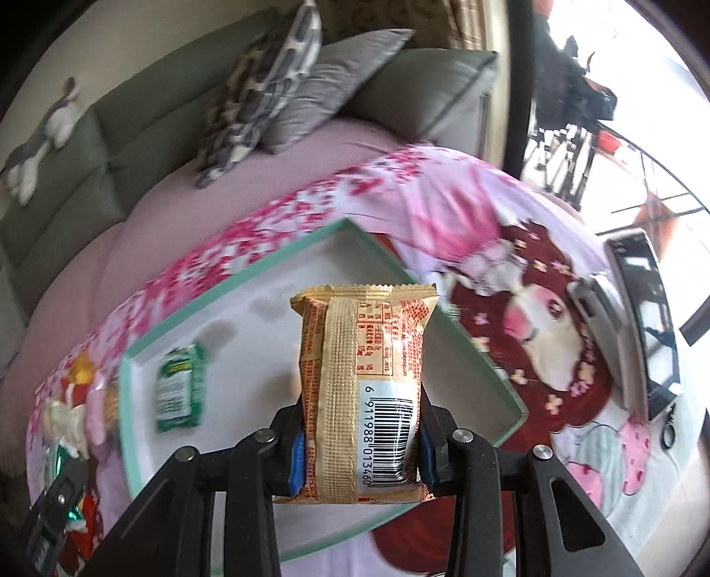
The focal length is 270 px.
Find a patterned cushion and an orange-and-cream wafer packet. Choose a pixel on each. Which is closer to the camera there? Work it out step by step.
Patterned cushion: pixel (230, 137), depth ≈ 38.6 cm
Orange-and-cream wafer packet: pixel (360, 337), depth ≈ 9.2 cm
Comparison: 9.2 < 38.6
Closer to the camera: orange-and-cream wafer packet
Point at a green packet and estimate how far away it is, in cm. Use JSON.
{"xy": [181, 373], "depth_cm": 19.0}
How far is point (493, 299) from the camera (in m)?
0.212
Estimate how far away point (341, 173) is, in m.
0.372
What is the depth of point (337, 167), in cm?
39.5
